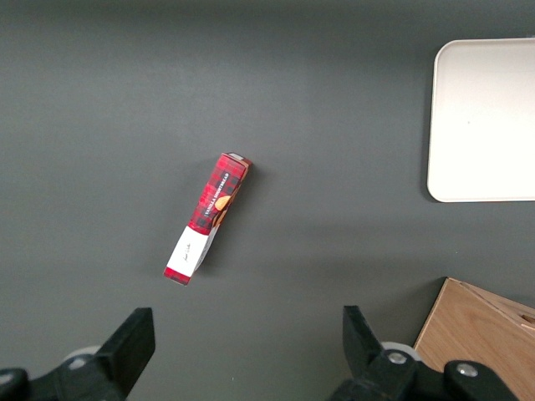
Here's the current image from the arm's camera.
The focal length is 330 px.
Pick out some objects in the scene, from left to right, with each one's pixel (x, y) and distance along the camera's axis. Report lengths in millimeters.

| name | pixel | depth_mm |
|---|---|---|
| red plaid box | [225, 180] | 478 |
| white tray | [482, 141] | 562 |

